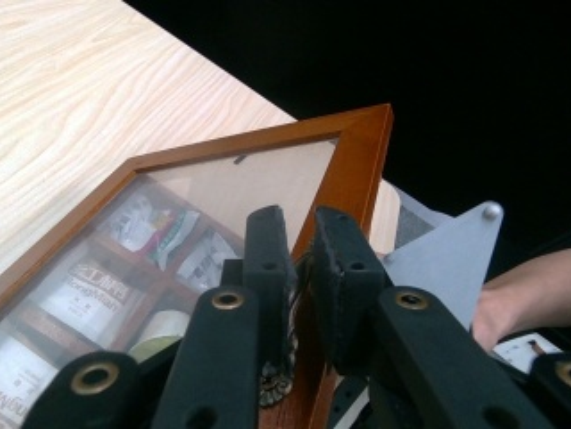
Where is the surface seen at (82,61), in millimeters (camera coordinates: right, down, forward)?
(-218, -164, 402)

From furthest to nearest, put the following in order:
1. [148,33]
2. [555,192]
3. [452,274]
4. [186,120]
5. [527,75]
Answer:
[555,192]
[527,75]
[148,33]
[186,120]
[452,274]

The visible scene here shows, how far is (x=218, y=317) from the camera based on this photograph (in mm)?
67

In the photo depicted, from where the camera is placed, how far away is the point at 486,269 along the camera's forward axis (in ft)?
0.52

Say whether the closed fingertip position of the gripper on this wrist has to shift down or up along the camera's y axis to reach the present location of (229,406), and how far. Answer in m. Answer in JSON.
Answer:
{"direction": "down", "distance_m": 0.018}

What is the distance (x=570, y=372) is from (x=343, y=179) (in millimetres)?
120

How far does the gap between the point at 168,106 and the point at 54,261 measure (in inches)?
9.98

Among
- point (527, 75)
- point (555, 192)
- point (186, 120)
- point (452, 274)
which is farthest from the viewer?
point (555, 192)

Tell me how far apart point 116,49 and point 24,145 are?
188 mm

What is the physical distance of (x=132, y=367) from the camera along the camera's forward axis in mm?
59

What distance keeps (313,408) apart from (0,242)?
27.3 centimetres

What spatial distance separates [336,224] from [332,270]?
20 millimetres

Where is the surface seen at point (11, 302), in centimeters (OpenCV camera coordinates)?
(-15.0, 4.8, 20.1)

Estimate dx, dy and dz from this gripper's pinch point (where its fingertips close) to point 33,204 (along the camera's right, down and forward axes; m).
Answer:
(-0.199, -0.015, 0.174)

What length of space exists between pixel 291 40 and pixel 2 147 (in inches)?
30.35

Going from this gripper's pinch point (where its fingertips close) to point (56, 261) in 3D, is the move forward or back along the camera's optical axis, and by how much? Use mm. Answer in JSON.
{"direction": "forward", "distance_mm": 110}

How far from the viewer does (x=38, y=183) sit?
30.0cm

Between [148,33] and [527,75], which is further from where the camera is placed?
[527,75]

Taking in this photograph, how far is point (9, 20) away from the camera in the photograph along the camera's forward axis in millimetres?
383

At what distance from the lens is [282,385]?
8.6 cm

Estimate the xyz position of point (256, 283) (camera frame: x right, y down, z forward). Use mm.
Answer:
(-6, 14, 80)

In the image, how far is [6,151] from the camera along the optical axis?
11.86 inches

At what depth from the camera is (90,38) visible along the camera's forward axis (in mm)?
427

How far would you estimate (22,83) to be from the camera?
1.136ft

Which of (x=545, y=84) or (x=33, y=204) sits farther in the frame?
(x=545, y=84)

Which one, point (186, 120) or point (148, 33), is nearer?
point (186, 120)

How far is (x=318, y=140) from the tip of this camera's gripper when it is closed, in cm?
11.4
